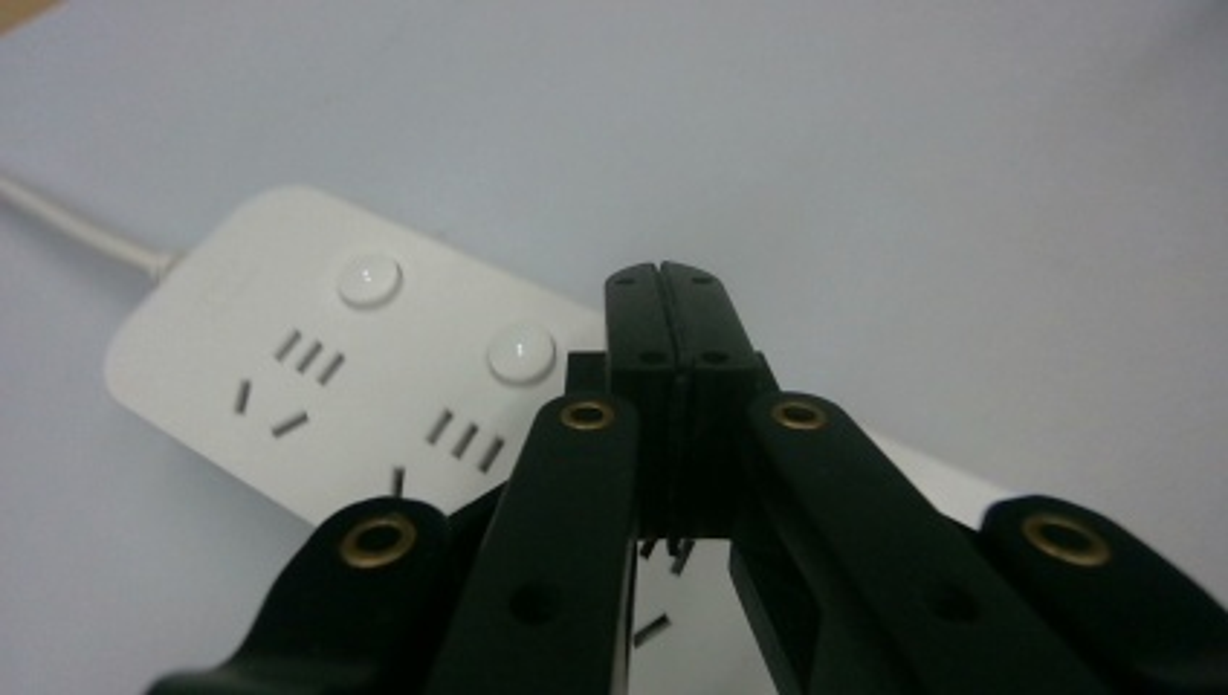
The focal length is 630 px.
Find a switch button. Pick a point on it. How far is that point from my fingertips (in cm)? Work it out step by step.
Where the fingertips would meet: pixel (642, 320), depth: about 10.8 cm
Switch button: pixel (525, 348), depth: about 13.7 cm
Forward = object depth - fingertip depth = 13.7 - 10.8 = 2.9 cm
Right of the fingertips: about -2.4 cm
Down from the fingertips: about 0.5 cm
Total distance = sqrt(forward^2 + right^2 + down^2) = sqrt(2.9^2 + (-2.4)^2 + 0.5^2) = 3.8 cm
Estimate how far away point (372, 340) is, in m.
0.141
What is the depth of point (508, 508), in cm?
6.1
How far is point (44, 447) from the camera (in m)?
0.165
